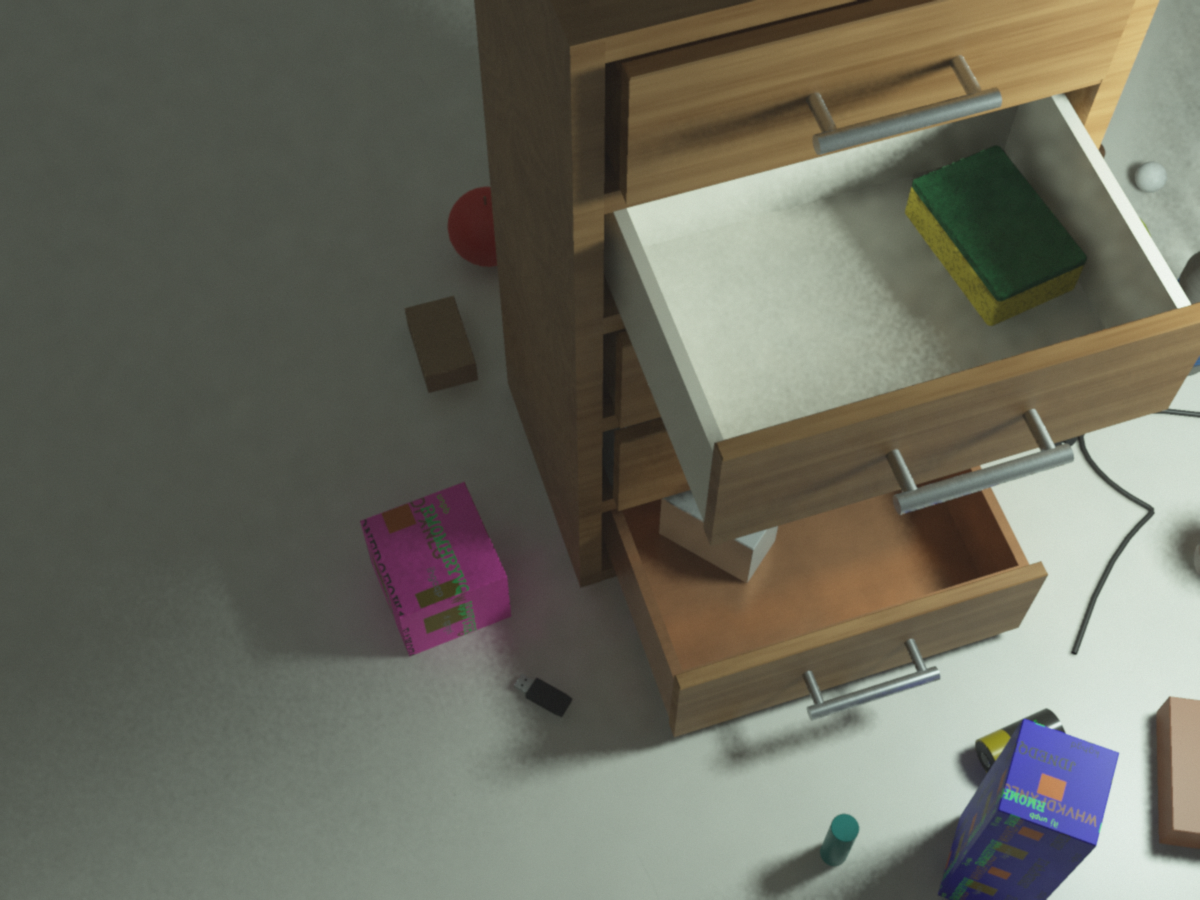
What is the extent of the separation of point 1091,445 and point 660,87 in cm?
72.5

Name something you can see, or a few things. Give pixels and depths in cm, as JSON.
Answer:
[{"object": "ball", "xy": [1150, 177], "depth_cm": 153.0}, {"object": "sponge", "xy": [994, 235], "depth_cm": 100.8}]

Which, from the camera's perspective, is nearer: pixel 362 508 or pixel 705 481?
pixel 705 481

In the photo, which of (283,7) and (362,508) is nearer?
(362,508)

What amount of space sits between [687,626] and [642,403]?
276mm

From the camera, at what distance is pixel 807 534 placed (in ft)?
4.45

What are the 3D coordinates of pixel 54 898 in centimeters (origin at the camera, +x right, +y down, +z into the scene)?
(-40.2, 33.0, 123.3)

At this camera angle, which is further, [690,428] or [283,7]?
[283,7]

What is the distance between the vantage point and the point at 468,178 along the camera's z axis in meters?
1.56

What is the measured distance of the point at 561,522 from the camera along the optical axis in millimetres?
1356

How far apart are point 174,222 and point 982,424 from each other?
2.879 ft

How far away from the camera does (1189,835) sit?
1229 mm

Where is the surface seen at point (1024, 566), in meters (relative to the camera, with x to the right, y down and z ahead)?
(0.313, 0.086, 1.234)

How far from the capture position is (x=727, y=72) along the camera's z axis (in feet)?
2.76

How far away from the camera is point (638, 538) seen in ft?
4.44

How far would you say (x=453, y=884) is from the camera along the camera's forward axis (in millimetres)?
1239

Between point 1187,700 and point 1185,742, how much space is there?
0.03 meters

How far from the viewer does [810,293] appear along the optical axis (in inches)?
40.47
